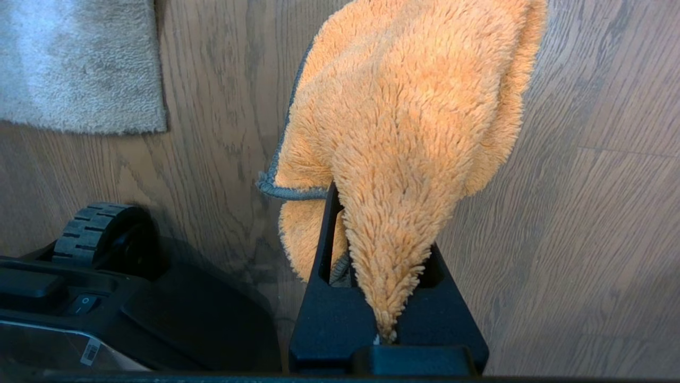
Between point (157, 155) and point (74, 279), the lens is nearest to point (74, 279).
Compared with point (100, 341), point (191, 117) is farther from the lens by 0.159 meters.
Of point (248, 22) and point (662, 299), nearest the camera position is point (248, 22).
Seen from the camera, point (274, 98) lies at a depth of 0.439 meters.
distance from point (100, 341) to point (662, 299) is roughly 0.759 meters
